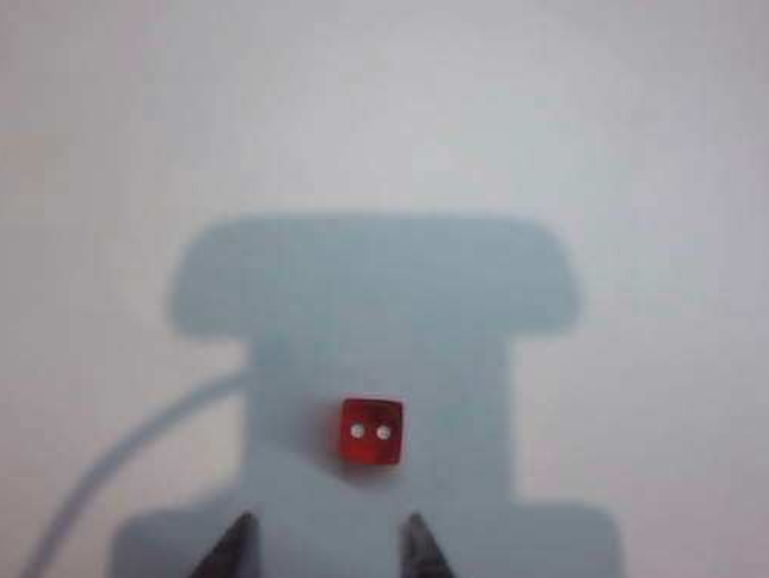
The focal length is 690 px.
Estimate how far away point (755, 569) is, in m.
0.141
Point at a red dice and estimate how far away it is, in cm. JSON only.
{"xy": [373, 423], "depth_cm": 13.5}
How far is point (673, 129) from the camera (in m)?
0.162
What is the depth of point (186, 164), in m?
0.155
